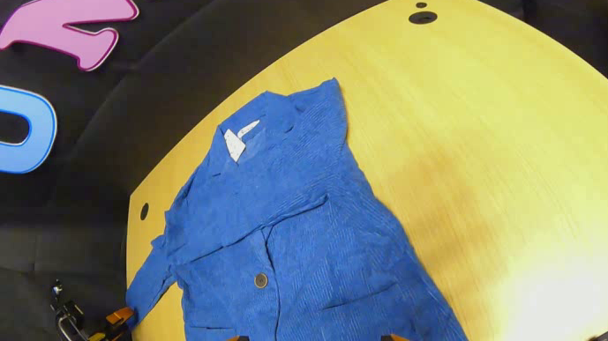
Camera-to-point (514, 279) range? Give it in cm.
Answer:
18.8 cm
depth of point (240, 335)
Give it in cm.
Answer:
32.6 cm
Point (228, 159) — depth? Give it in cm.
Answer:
52.1 cm
